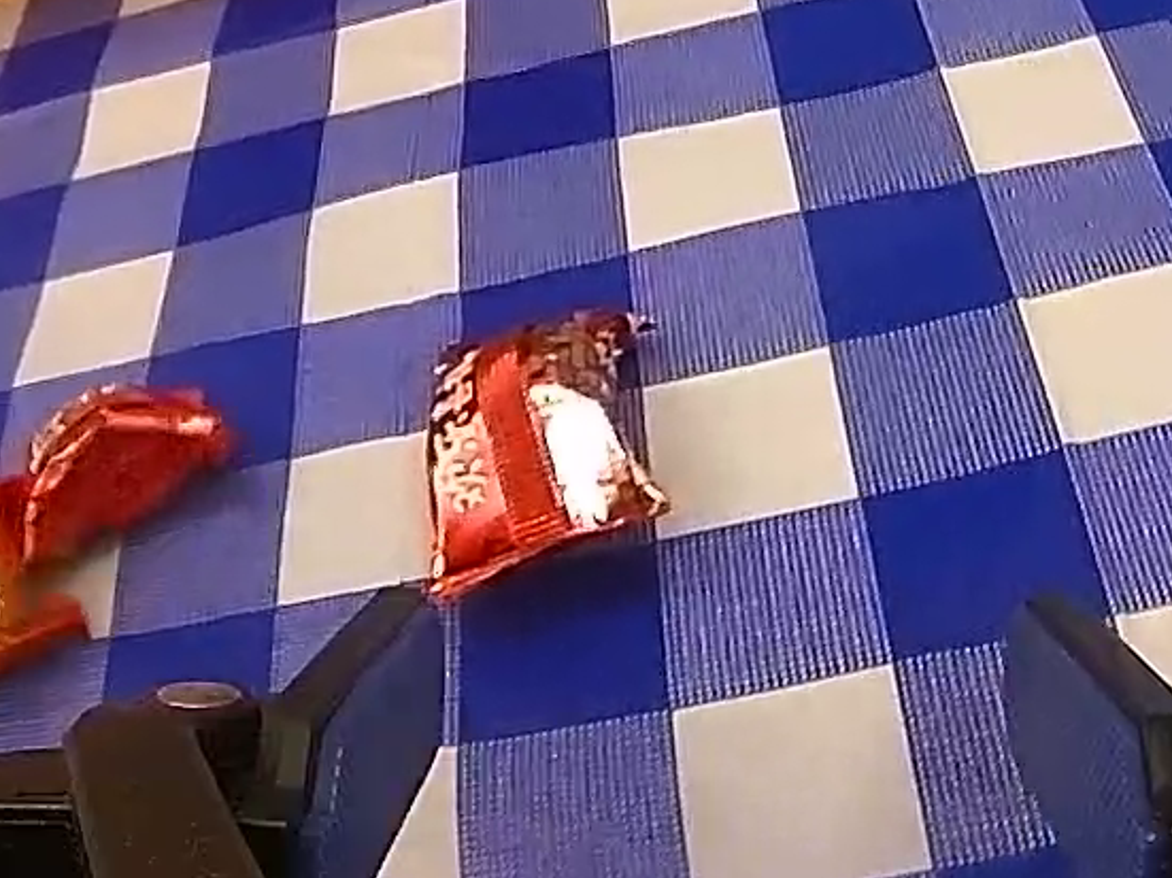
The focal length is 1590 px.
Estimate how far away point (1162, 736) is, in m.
0.094
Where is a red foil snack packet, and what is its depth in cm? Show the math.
Position in the image: (532, 458)
Endpoints: (428, 469), (627, 434)
Size in the image = sqrt((627 - 428)^2 + (469 - 434)^2) = 202 px
Physical size ≈ 2.8 cm
Depth = focal length * physical size / size in the image = 1590 * 2.8 / 202 = 22.0 cm
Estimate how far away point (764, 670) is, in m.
0.195
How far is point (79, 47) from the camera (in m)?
0.331
